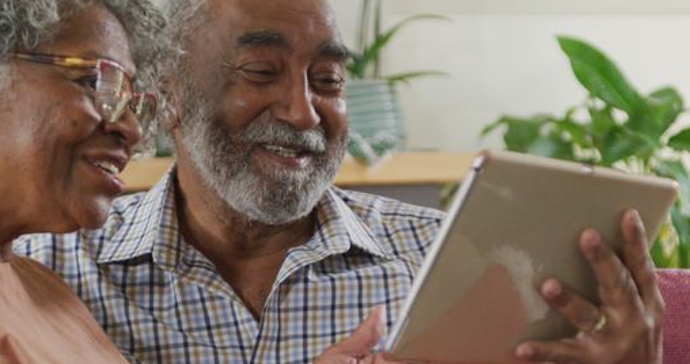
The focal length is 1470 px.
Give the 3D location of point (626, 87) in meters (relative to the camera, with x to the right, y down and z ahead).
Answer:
(0.66, -0.22, 3.44)

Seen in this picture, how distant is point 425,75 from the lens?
12.1ft

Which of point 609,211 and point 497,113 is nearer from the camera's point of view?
point 609,211

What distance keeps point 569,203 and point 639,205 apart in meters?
0.09

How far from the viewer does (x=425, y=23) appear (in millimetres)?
3781

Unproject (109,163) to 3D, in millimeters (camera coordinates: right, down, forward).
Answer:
(-221, -17, 1396)

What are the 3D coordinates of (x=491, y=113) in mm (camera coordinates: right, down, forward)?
(383, -180, 3839)

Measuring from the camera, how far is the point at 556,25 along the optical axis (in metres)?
3.85

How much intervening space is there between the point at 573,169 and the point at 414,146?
2.52 metres

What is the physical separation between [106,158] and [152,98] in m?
0.11

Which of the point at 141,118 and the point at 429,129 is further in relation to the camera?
the point at 429,129

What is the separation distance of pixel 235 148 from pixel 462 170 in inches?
63.6

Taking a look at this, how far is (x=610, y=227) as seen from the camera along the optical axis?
135 cm

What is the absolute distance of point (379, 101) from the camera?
11.1 ft

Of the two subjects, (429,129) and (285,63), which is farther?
(429,129)

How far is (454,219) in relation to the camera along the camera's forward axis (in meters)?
1.26

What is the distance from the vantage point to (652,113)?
3.40m

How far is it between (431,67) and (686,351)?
77.7 inches

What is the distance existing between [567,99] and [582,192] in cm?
261

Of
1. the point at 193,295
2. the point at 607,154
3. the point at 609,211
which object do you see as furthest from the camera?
the point at 607,154

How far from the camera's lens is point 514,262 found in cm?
132

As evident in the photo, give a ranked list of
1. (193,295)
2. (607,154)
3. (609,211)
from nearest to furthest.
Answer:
(609,211), (193,295), (607,154)

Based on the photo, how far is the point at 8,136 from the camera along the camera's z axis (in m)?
1.32
